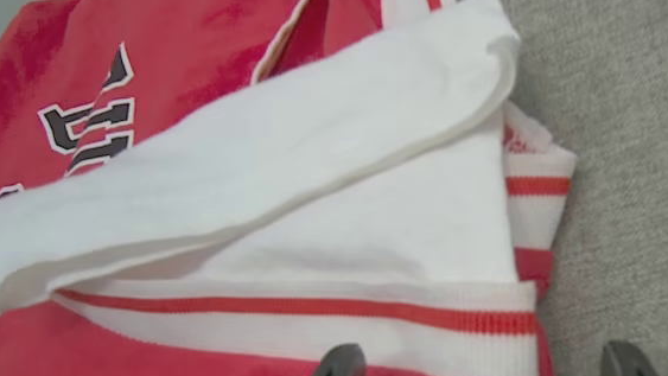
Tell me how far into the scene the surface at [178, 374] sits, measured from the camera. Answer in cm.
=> 14.5 cm
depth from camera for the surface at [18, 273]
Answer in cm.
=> 14.2 cm
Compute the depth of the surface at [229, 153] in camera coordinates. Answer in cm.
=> 13.9 cm
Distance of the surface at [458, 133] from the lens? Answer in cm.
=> 10.9 cm
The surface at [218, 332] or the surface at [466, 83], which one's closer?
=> the surface at [466, 83]
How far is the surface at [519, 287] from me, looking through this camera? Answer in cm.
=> 9.0 cm
